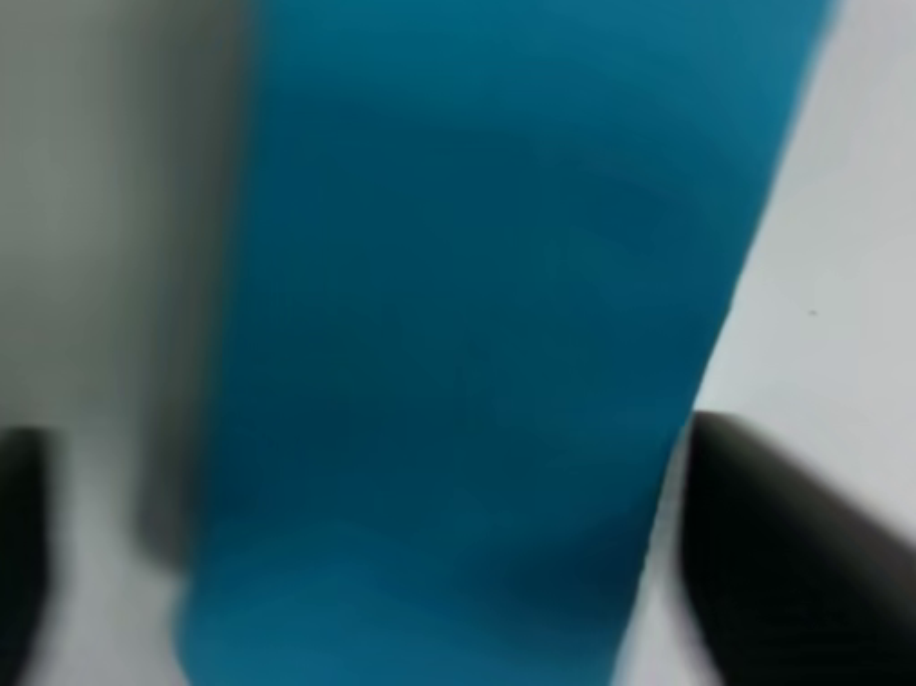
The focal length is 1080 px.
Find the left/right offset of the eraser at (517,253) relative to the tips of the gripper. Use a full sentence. The horizontal offset in the image from the tool tip to the eraser at (517,253) is 0.015m right.
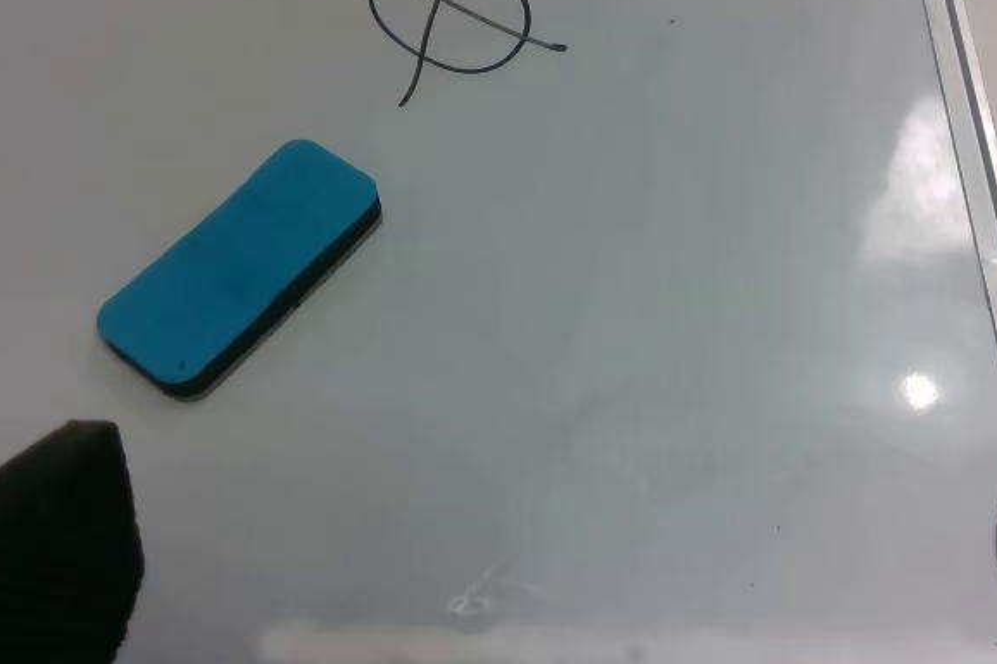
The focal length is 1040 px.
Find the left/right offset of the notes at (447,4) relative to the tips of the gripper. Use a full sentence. The horizontal offset in the image from the tool tip to the notes at (447,4) is 0.048m left.
